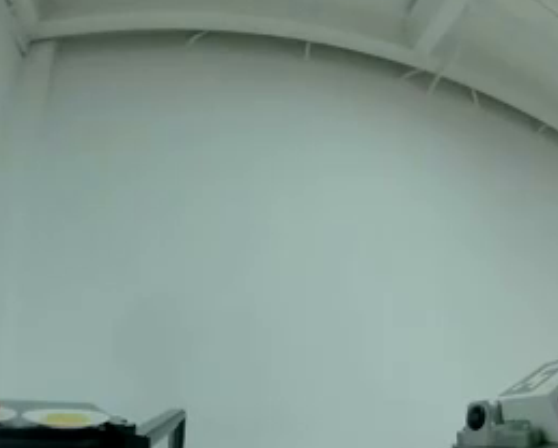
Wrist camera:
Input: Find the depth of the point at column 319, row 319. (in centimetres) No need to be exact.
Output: About 129 centimetres.
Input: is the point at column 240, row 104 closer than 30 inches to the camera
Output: no
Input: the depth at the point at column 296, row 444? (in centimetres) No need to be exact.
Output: 107 centimetres from the camera.
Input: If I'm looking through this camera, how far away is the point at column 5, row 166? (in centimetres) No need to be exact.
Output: Estimated at 108 centimetres.
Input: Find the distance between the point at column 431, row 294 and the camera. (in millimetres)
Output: 1518 millimetres from the camera.
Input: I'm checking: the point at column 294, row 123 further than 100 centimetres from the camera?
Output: yes
